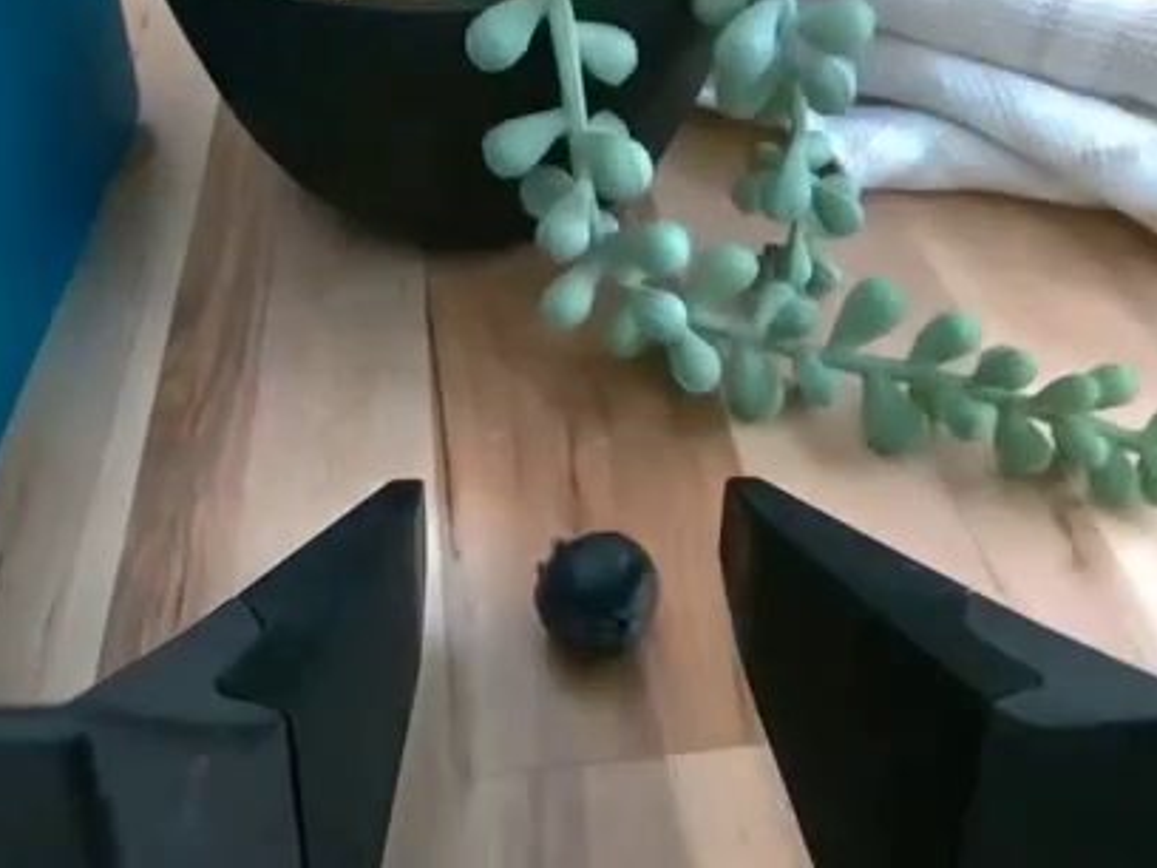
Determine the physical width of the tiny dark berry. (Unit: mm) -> 15
